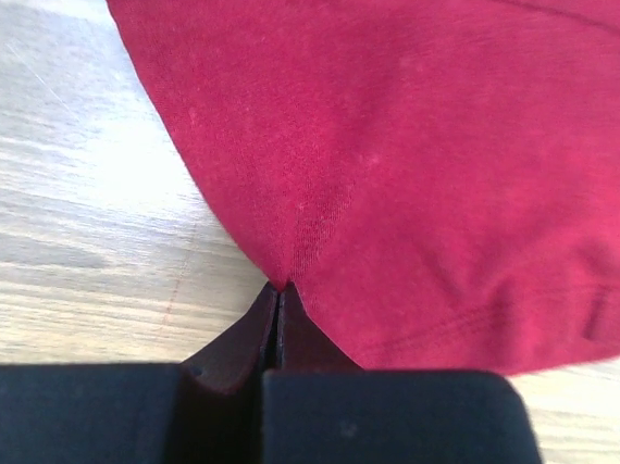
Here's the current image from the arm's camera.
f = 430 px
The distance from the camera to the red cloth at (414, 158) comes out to 15 centimetres.
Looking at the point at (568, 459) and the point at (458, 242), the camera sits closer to the point at (458, 242).
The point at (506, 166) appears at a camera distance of 16 centimetres.
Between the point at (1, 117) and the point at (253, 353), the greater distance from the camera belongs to the point at (1, 117).
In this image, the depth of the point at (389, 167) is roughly 15 centimetres.
